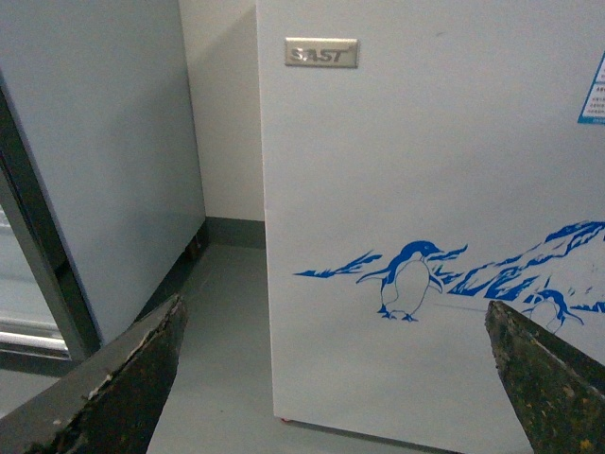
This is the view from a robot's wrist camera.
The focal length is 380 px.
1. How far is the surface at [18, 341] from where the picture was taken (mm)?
747 millimetres.
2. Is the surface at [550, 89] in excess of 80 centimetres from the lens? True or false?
False.
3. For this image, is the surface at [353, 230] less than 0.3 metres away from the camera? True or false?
False.
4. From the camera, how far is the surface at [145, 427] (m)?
0.081 metres.
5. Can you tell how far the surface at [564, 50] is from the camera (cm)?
31.8 centimetres.
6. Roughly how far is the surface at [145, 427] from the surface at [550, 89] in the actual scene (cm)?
39.8 centimetres.
